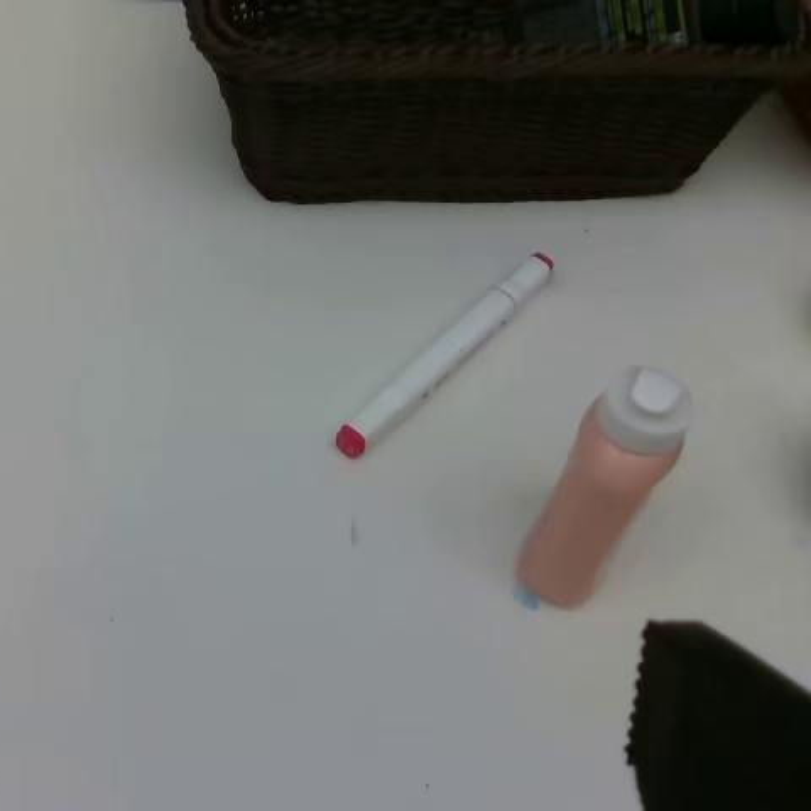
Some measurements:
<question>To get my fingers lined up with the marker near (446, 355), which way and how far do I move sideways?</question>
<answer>Looks like 7.4 centimetres right.</answer>
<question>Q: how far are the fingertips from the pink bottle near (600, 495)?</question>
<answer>Approximately 25.5 centimetres.</answer>
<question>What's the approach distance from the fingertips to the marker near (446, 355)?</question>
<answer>That'd be 33.3 centimetres.</answer>
